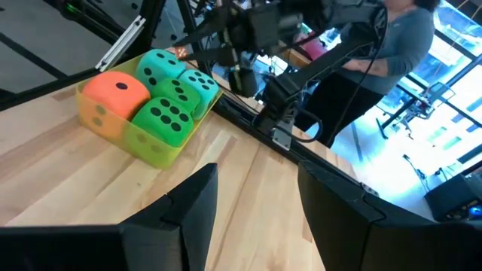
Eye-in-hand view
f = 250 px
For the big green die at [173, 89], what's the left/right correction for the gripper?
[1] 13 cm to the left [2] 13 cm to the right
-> 1
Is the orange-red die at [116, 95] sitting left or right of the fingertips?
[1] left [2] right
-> 1
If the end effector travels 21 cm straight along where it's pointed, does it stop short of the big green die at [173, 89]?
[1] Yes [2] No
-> 1
